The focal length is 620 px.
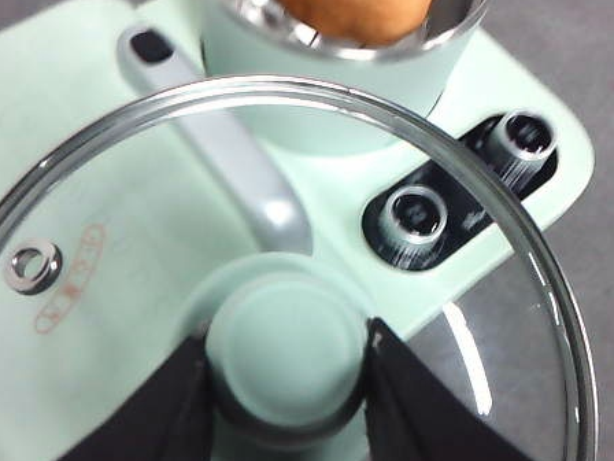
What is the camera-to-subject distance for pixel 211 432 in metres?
0.114

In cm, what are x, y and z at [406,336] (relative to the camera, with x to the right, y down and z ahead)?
(5.0, 5.4, 32.1)

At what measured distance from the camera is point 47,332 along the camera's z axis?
269 mm

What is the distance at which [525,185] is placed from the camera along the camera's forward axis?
35.8 cm

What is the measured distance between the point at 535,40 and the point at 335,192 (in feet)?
0.805

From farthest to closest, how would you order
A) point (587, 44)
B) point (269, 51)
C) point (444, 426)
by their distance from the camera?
point (587, 44) → point (269, 51) → point (444, 426)

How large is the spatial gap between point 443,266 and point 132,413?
26.3 centimetres

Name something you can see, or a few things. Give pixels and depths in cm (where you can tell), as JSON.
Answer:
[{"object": "glass lid", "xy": [88, 262]}, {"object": "small mint-green steamer", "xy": [340, 70], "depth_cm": 28.4}]

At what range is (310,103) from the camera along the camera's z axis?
17.5cm

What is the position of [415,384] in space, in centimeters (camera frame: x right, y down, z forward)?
(1.6, 2.3, 9.6)

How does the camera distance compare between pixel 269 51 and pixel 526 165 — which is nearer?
pixel 269 51

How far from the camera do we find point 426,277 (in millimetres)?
330

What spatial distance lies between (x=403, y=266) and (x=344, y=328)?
22.3 centimetres

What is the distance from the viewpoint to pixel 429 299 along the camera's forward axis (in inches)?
12.86

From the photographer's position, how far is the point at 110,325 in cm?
27.2

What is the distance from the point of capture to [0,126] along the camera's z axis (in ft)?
1.012

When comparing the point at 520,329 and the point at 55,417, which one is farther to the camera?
the point at 520,329

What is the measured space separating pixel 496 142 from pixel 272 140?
126 millimetres
